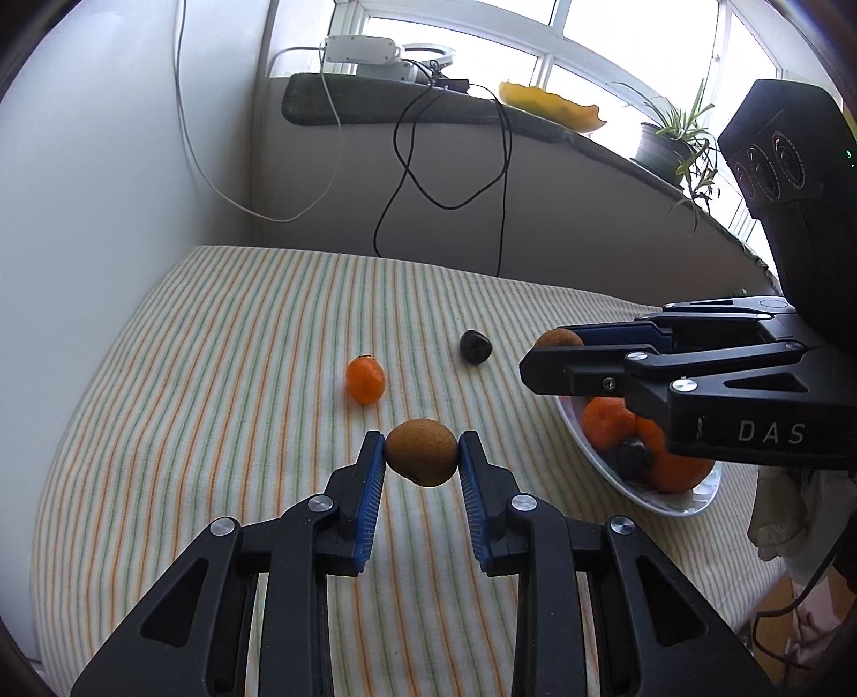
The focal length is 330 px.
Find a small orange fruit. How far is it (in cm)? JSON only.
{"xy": [364, 376], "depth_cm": 19.2}
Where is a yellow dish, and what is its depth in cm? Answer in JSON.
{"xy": [534, 100], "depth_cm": 40.2}
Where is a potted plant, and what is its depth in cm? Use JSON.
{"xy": [664, 143], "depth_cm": 40.4}
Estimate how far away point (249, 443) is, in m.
0.158
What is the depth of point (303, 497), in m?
0.146
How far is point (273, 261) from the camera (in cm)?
28.5
